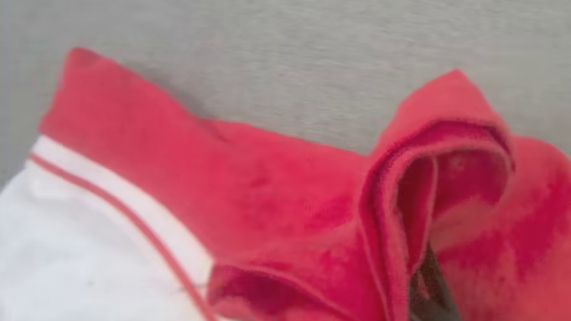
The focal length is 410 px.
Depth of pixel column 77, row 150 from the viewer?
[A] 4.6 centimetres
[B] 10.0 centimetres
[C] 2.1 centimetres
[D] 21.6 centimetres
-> [D] 21.6 centimetres
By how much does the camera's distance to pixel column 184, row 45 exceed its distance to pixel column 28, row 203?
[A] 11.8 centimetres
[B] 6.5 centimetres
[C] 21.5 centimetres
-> [B] 6.5 centimetres
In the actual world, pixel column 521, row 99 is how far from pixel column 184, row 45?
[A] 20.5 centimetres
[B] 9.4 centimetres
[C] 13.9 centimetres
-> [A] 20.5 centimetres
